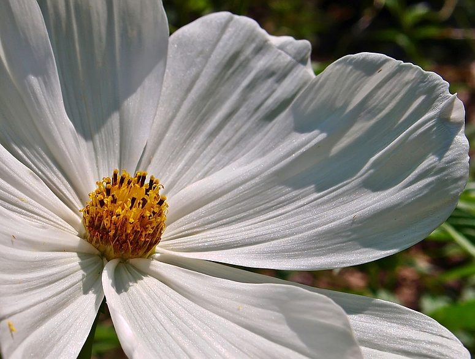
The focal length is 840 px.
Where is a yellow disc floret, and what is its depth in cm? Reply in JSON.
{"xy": [125, 215], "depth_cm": 10.3}
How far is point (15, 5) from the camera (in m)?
0.100
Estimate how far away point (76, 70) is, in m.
0.109
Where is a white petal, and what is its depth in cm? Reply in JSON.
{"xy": [334, 176], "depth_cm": 10.7}
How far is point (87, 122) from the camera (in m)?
0.110
